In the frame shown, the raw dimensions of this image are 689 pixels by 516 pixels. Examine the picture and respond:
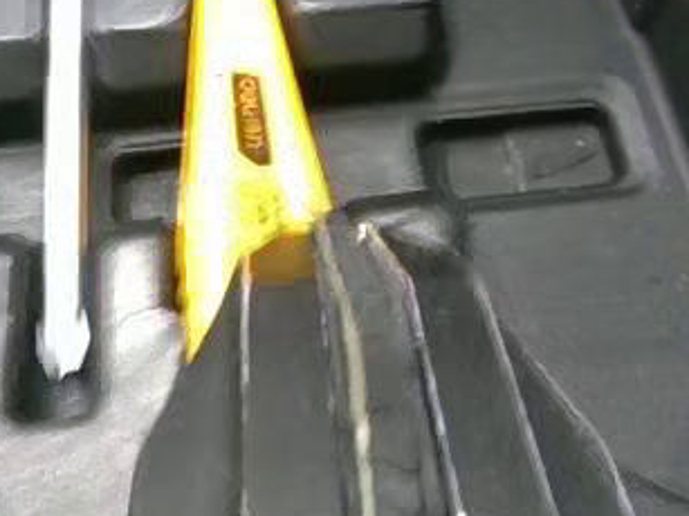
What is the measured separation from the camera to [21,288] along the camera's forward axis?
10.1 cm

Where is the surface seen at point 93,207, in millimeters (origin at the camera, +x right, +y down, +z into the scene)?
(-34, -7, 117)

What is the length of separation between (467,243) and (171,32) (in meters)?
0.048

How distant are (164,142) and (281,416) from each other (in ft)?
0.235

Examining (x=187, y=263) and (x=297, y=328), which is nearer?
(x=297, y=328)

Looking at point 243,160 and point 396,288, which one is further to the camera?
point 243,160

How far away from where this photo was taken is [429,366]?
6.7 centimetres

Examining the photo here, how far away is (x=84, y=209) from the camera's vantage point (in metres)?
0.112

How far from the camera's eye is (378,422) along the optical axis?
6.2 cm

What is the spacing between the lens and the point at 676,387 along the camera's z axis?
0.356 ft

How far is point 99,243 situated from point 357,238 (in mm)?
36

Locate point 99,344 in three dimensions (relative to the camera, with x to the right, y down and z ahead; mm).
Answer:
(-27, 10, 97)

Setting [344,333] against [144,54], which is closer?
[344,333]

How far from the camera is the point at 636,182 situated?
123mm

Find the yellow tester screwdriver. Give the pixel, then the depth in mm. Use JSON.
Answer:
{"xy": [239, 113], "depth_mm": 105}

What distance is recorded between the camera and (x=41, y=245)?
0.357 ft

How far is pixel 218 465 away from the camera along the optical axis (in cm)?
6.1
